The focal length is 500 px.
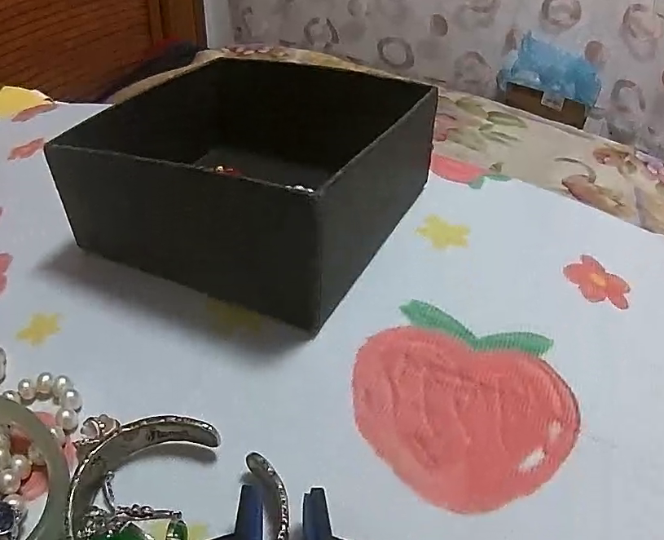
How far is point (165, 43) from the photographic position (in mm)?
1261

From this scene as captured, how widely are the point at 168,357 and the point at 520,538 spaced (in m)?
0.129

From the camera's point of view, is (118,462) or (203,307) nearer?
(118,462)

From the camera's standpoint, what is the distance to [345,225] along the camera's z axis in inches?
6.61

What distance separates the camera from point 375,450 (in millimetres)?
141

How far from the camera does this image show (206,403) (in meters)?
0.152

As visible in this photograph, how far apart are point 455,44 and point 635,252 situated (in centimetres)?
189.0

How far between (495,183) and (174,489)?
231 mm

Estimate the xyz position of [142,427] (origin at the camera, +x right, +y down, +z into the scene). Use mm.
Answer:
(-55, 44, 134)

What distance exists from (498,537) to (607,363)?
0.090 meters

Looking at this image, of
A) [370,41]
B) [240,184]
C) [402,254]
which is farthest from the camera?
[370,41]

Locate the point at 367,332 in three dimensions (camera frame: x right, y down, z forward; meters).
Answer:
(0.013, 0.022, 0.179)

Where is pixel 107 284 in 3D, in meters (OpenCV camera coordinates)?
(-0.094, 0.003, 0.198)

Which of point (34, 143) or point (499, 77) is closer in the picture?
point (34, 143)

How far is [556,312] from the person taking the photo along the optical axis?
0.634ft

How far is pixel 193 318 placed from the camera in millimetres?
182

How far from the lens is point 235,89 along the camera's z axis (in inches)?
10.74

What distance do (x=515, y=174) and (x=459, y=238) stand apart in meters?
0.808

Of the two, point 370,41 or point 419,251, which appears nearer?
point 419,251

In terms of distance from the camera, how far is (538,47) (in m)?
1.711

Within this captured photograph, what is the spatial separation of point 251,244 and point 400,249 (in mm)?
79

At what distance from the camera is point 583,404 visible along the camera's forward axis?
15.7 cm

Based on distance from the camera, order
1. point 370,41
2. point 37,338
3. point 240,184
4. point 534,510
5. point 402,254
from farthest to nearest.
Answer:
point 370,41
point 402,254
point 37,338
point 240,184
point 534,510
